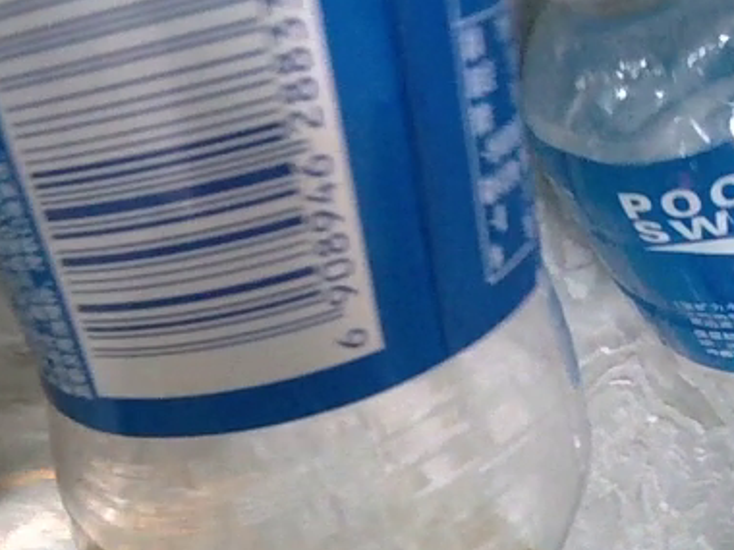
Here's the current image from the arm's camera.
how far is the surface at column 682, row 417 from the surface at column 182, row 487 in real life Answer: 19 centimetres
Can you tell if the barcode bottle seen at column 230, row 190 is more than 4 centimetres away from the camera? (yes/no) Answer: yes
I want to know how far the surface at column 593, row 18 is from the camera. Answer: 13 centimetres
How far does the surface at column 182, row 487 lie from the point of view of this shot? Answer: 7 centimetres
